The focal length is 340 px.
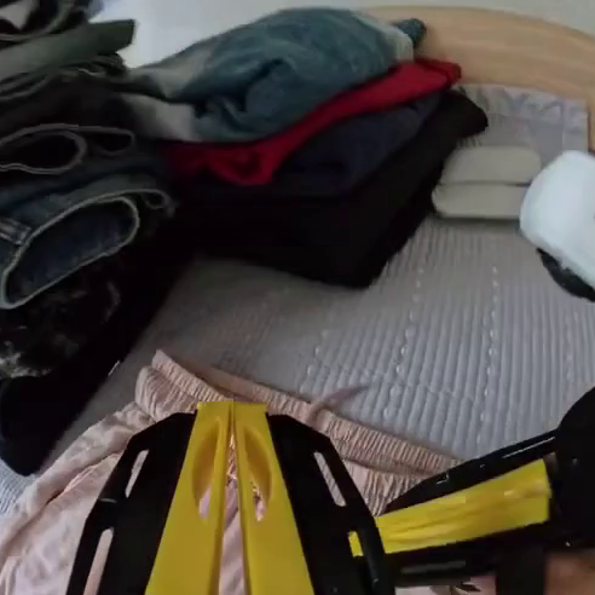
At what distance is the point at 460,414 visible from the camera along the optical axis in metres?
0.225

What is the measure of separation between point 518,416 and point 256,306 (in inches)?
10.05

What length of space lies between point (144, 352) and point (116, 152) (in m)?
0.206

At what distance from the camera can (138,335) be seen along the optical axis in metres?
0.362

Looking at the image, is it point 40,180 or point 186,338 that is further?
point 186,338

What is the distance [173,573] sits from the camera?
0.049 metres

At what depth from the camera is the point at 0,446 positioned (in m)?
0.235

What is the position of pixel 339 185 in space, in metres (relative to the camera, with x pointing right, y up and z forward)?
(0.035, 0.093, 0.282)

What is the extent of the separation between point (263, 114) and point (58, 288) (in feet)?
0.755

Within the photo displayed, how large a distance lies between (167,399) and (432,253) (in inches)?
11.53

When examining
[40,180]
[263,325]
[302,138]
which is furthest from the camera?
[263,325]

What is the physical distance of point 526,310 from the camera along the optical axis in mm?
275

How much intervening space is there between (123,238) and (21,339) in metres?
0.129

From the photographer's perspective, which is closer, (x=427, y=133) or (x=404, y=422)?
(x=404, y=422)

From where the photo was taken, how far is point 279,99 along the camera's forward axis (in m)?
0.221

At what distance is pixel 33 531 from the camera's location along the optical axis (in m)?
0.188

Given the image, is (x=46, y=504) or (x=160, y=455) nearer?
(x=160, y=455)

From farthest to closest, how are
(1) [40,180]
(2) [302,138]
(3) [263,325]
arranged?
(3) [263,325] → (2) [302,138] → (1) [40,180]

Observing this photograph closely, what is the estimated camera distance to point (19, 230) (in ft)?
0.587

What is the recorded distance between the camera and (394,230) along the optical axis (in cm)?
35.1

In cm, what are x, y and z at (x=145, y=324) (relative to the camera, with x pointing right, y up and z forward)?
(-17.4, -2.6, 37.0)

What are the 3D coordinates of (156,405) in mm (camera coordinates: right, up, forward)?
(-114, -84, 249)
